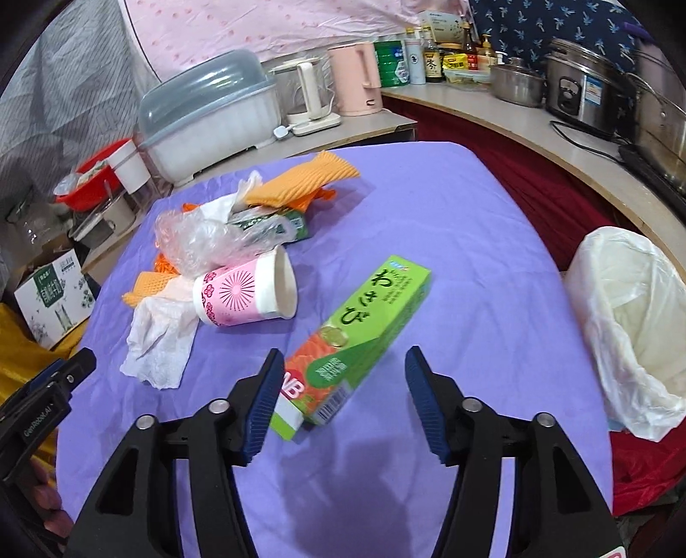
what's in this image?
A gripper's two dark jaws reach over a table with a purple cloth holding a green carton, a paper cup and a pile of crumpled trash, with kitchen items on counters behind.
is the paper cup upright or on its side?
It's lying on its side.
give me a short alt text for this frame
Gripper over a cluttered purple table
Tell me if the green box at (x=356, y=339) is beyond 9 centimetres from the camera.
yes
